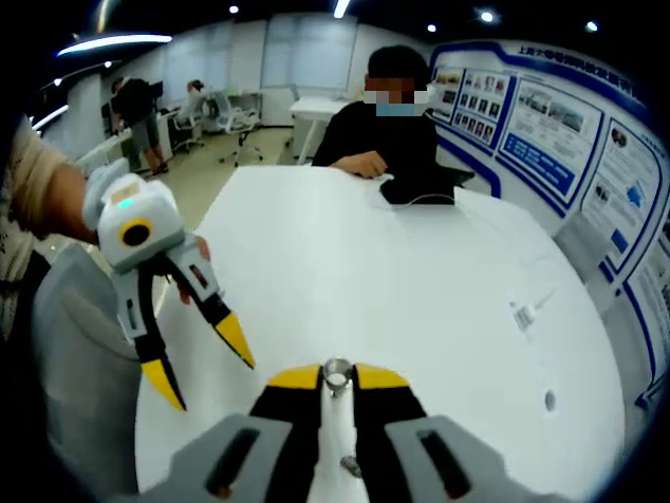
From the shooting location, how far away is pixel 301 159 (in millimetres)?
1857

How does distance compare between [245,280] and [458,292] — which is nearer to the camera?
[245,280]

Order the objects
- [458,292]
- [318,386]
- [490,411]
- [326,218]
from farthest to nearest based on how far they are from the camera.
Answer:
[326,218]
[458,292]
[490,411]
[318,386]

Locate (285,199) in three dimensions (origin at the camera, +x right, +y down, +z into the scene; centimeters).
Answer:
(-10.7, -11.4, 46.6)

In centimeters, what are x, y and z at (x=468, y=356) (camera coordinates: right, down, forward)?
(18.4, 14.4, 24.1)

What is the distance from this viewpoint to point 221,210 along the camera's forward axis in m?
0.410

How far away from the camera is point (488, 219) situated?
0.551 meters

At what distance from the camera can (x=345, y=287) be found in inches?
12.21

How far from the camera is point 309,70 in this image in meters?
3.033

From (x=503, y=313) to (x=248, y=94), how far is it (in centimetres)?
470.8

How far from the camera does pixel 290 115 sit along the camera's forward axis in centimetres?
370.2

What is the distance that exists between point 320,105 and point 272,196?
2065 millimetres

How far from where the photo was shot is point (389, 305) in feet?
0.967

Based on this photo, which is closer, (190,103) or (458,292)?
(458,292)

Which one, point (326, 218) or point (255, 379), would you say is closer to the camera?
point (255, 379)

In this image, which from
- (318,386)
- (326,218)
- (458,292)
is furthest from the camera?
(326,218)

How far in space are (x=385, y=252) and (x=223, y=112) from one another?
8.969 feet

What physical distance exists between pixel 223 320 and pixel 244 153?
10.716 feet

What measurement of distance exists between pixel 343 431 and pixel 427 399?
10.3cm

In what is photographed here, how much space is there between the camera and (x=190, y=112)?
2.342m

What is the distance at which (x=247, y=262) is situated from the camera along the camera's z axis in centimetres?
32.0

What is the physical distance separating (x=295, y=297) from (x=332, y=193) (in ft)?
0.962

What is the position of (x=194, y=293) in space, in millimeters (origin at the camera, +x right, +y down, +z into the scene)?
(-114, 33, 153)
